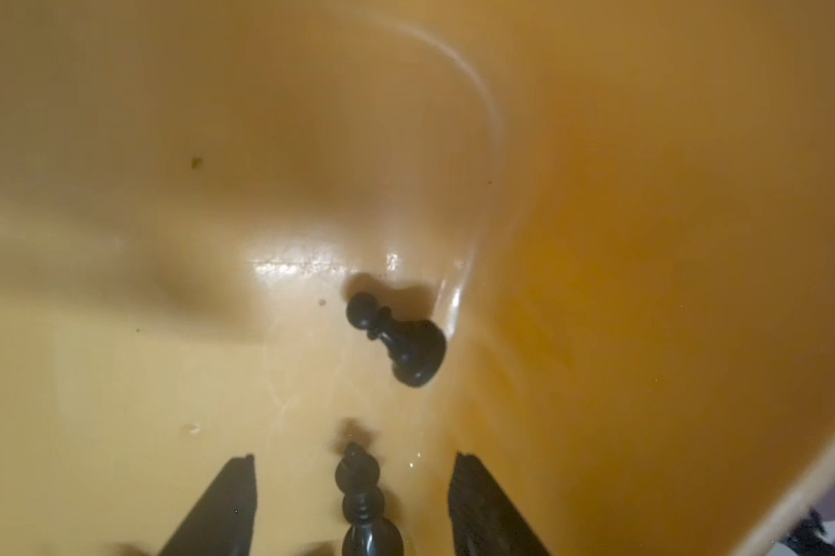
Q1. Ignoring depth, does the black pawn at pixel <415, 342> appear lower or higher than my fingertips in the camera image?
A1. higher

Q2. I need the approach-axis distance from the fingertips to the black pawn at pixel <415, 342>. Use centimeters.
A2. 3 cm

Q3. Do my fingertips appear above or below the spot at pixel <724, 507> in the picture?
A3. above

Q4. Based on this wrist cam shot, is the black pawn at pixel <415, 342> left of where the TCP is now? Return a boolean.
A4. false

